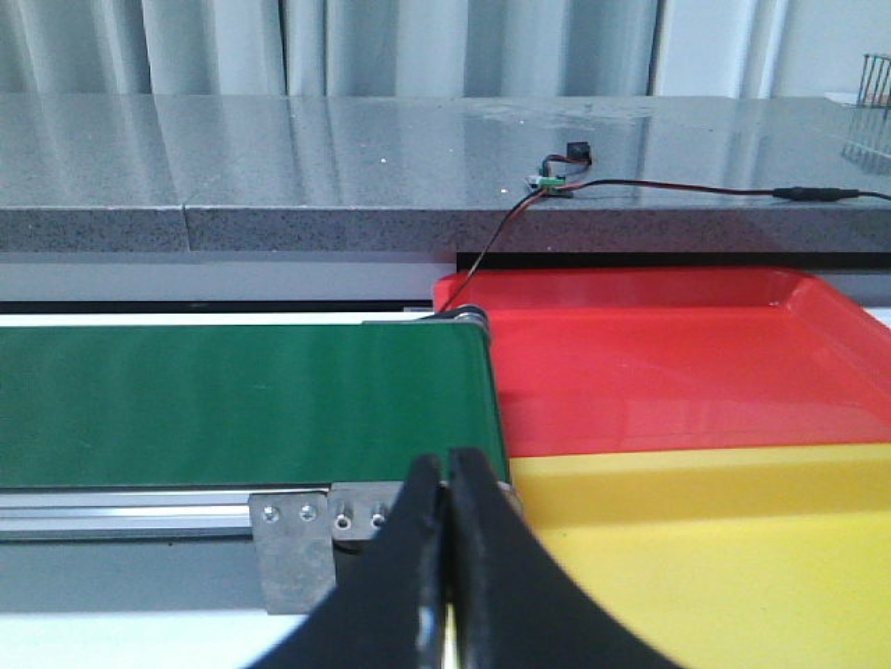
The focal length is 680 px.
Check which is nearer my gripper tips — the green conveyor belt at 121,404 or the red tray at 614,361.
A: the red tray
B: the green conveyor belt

B

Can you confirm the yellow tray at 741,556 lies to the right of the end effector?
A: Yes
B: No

A

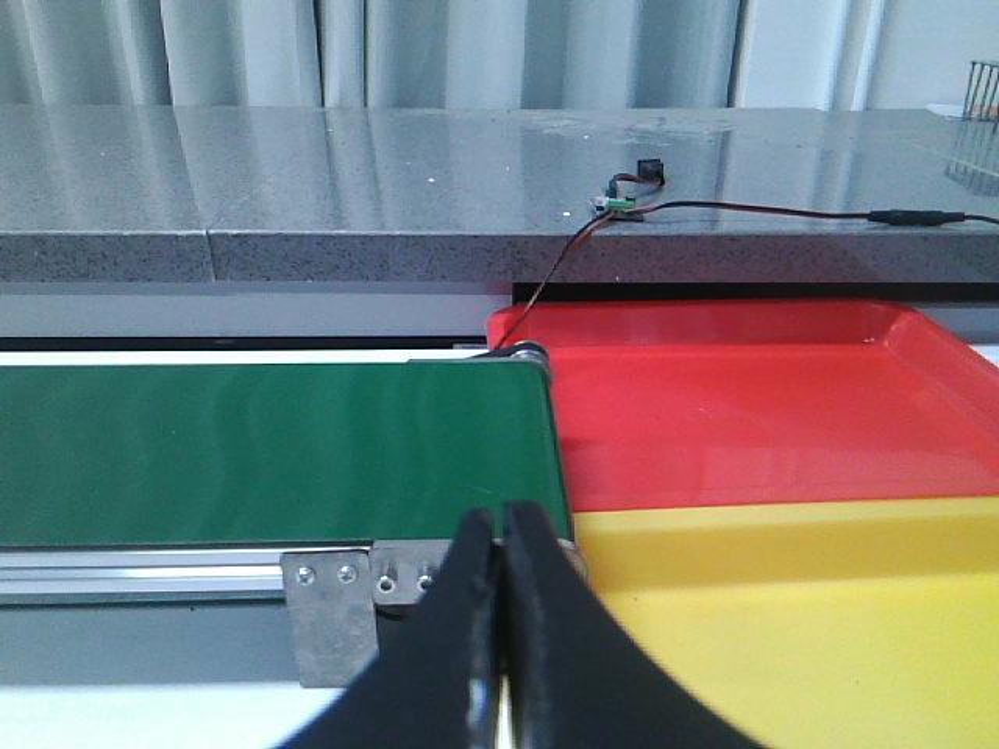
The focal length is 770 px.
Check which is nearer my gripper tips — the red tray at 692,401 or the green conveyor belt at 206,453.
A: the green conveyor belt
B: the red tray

A

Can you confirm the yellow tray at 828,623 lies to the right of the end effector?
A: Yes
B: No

A

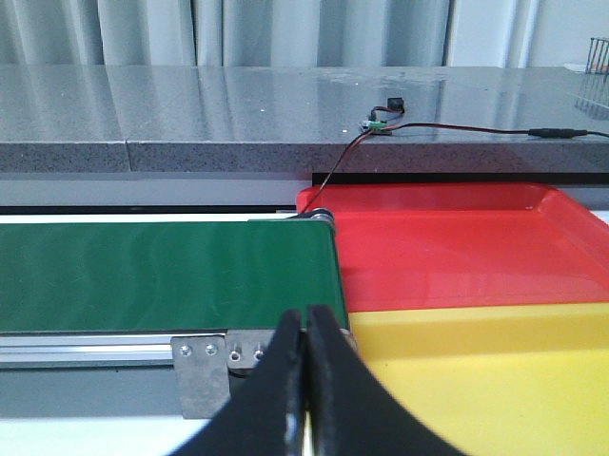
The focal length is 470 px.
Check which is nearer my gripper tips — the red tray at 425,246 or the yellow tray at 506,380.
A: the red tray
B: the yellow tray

B

